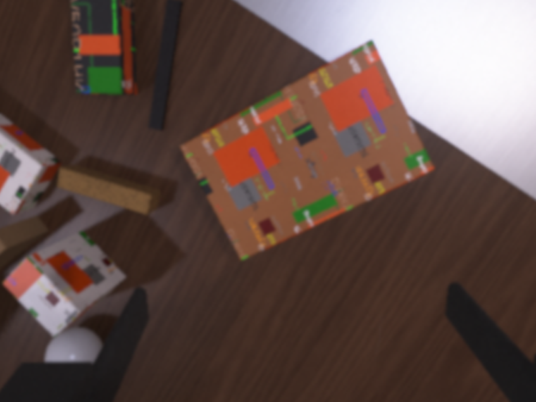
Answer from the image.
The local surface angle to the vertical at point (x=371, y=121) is 90 degrees.
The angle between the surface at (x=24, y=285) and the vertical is 90 degrees.
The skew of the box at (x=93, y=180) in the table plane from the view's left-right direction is 15 degrees.
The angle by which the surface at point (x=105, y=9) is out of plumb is 90 degrees.
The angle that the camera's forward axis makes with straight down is 14 degrees.
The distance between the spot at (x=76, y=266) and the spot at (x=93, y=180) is 5.9 cm.
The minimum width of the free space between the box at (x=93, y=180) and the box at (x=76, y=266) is 3.2 cm.
